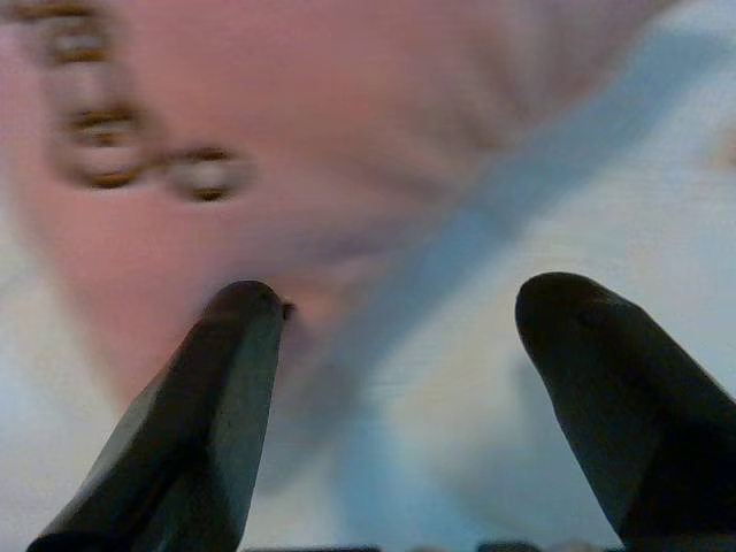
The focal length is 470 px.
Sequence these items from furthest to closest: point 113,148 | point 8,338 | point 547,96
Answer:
point 8,338
point 547,96
point 113,148

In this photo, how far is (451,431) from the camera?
15.1 centimetres

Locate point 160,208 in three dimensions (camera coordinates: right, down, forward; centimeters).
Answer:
(-4.1, -1.3, 9.2)

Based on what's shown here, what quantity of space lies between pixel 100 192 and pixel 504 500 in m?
0.138

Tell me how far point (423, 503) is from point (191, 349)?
0.106 m

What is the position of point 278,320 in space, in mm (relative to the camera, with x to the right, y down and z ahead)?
(-17, 9, 91)

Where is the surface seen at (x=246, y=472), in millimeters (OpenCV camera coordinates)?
(-20, 32, 75)

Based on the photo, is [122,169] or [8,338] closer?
[122,169]

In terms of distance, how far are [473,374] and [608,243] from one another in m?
0.074

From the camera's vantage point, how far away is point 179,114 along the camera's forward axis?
0.287ft

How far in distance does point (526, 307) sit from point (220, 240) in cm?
6.7

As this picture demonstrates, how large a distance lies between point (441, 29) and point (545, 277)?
0.057m

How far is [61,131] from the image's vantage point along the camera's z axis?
0.087 meters

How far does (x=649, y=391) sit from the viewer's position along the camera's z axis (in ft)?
0.210

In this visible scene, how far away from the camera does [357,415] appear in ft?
0.503

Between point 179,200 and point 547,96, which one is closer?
point 179,200

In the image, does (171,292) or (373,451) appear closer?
(171,292)

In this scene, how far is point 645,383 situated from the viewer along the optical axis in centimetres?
6.5

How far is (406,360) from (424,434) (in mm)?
24

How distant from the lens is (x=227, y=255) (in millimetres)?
98

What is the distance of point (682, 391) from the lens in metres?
0.062

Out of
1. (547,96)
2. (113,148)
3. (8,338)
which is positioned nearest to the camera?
(113,148)

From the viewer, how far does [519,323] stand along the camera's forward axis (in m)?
0.107
